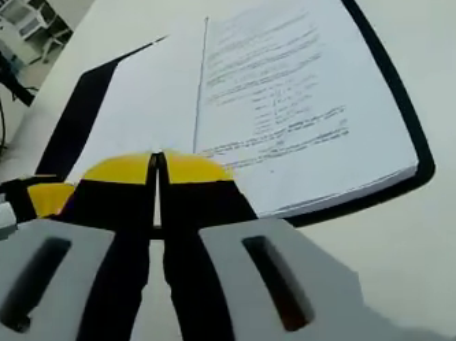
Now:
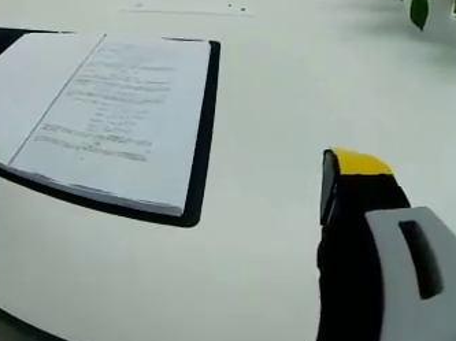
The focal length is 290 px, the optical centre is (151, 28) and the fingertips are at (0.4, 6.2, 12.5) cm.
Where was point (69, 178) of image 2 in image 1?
[271, 204]
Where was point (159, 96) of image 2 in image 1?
[314, 50]
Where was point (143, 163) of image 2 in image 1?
[347, 137]
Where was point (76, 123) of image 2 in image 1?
[240, 132]
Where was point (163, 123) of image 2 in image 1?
[340, 77]
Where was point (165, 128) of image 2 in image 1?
[344, 81]
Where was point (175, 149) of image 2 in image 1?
[371, 99]
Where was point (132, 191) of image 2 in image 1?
[353, 179]
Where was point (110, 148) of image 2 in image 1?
[298, 140]
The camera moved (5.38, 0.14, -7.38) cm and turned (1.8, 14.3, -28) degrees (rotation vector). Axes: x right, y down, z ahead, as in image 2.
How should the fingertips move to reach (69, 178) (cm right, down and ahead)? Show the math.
Same point in image 1: (271, 204)
Lens distortion: too large to triangulate
Depth by eye ~ 24.4 cm
Right of the camera ~ -7.9 cm
Down from the camera ~ 14.4 cm
Offset = (right, down, depth) - fingertips = (-7.9, 14.4, 24.4) - (0.4, 6.2, 12.5) = (-8.3, 8.2, 11.9) cm
Would closing now pinch that exact spot? no
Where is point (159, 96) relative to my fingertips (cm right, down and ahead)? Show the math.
Same point in image 1: (314, 50)
Lens distortion: too large to triangulate
Depth by eye ~ 34.9 cm
Right of the camera = (x - centre x) * depth / focal length = (159 - 151) * 34.9 / 290 = 1.0 cm
Down from the camera = (y - centre y) * depth / focal length = (96 - 28) * 34.9 / 290 = 8.2 cm
Offset = (right, down, depth) - fingertips = (1.0, 8.2, 34.9) - (0.4, 6.2, 12.5) = (0.6, 2.0, 22.4) cm
Would closing now pinch that exact spot? no
